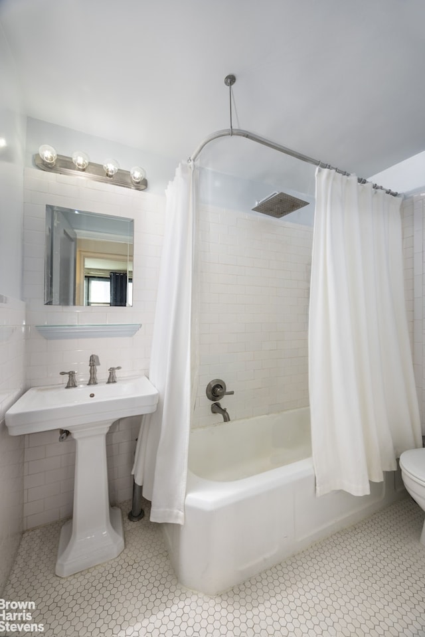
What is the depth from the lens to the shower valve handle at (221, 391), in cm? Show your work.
Edge pixels: (210, 401), (233, 391)
Actual size across the line of sight ~ 19.6 cm
Apparent size = sqrt((233 - 210)**2 + (401 - 391)**2) = 25 px
Focal length ~ 240 px
Distance from the camera = focal length * actual size / apparent size = 240 * 19.6 / 25 = 188.2 cm
